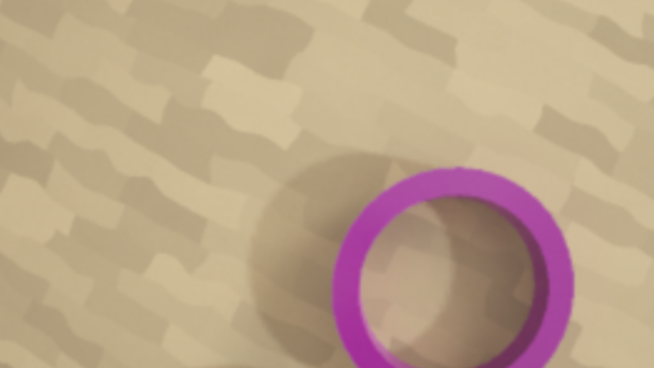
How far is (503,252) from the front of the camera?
0.852ft

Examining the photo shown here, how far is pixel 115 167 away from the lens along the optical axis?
275 millimetres

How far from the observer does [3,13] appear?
28.7 cm

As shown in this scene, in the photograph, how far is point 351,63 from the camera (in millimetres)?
271

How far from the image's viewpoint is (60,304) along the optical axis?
0.27m

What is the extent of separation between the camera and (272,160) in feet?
0.89

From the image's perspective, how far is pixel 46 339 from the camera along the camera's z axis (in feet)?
0.89
